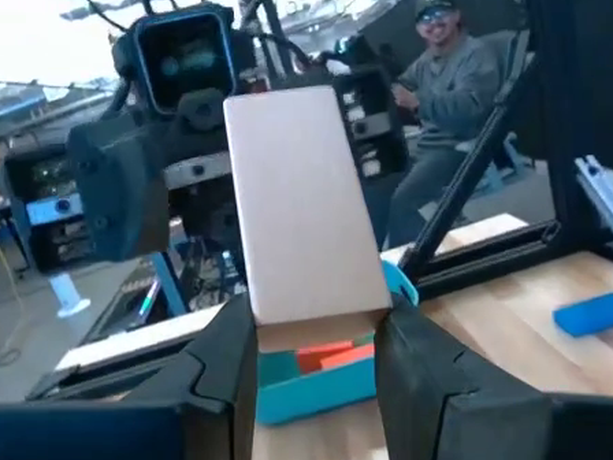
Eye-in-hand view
Looking at this photo, what's the depth of the smooth tan wooden block near (314, 266) in centimetres?
=> 9.6
Tell me how long the smooth tan wooden block near (314, 266) is, end to end. Use centimetres.
=> 6.5
Quick one: is the smooth tan wooden block near (314, 266) under 1.4 cm wide? (Y/N)
=> N
What's the range from the camera to the teal bin near (296, 396) in centimetres?
=> 39.9
